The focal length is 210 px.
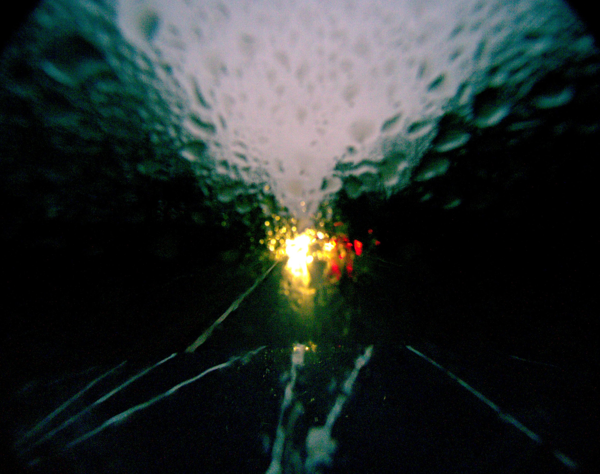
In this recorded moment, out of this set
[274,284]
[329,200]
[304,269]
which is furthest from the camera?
[329,200]

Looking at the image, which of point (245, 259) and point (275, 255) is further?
point (275, 255)

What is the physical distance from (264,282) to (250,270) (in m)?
4.02

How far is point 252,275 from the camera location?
9965 millimetres

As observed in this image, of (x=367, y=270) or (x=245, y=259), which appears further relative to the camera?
(x=245, y=259)

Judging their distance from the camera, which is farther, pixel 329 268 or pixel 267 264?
pixel 267 264

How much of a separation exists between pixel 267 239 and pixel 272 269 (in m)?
46.3

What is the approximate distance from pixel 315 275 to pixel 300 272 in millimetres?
921

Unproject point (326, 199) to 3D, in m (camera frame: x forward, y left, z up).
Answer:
(71.48, -8.68, 13.40)

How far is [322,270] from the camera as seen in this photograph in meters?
10.3

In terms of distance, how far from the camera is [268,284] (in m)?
7.75

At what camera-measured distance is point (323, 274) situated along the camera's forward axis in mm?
9465

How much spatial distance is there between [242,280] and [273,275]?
1312 mm

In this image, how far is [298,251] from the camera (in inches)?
1293

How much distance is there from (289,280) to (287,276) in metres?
0.83

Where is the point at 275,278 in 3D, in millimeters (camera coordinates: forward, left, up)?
(8856, 1065, -1625)

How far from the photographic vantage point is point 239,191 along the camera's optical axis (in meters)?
47.4

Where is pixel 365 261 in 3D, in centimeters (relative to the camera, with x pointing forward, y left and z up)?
(1365, -419, -145)

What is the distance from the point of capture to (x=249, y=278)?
30.4ft

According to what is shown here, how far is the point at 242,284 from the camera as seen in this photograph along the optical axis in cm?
801

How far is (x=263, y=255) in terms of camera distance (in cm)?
2257

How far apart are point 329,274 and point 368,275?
1.62 m

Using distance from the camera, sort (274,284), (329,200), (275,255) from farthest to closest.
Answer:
(329,200) → (275,255) → (274,284)
